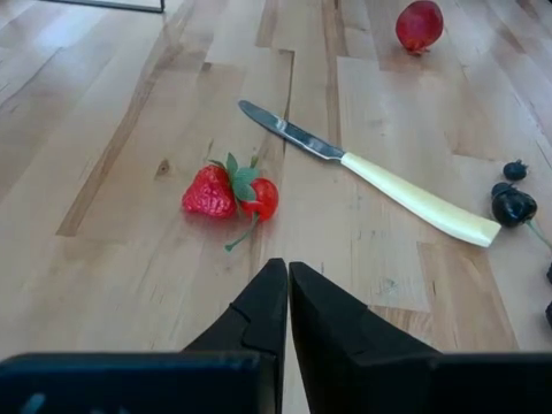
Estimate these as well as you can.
Question: From the camera's view, is the strawberry at column 209, row 193 positioned to the right of the gripper? Reply YES or NO.
Answer: NO

Question: If the camera-carrying gripper advances 8.5 centimetres, do the fingertips stop short of the point even with the strawberry at column 209, row 193? Reply YES or NO.
Answer: YES

Question: To move the strawberry at column 209, row 193 onto the spot where the small red fruit at column 263, row 197 is, which way and how far in camera left/right, up/down and forward/back? Measure in centimeters.
Answer: Right by 3.2 centimetres; down by 0.2 centimetres; forward by 0.5 centimetres

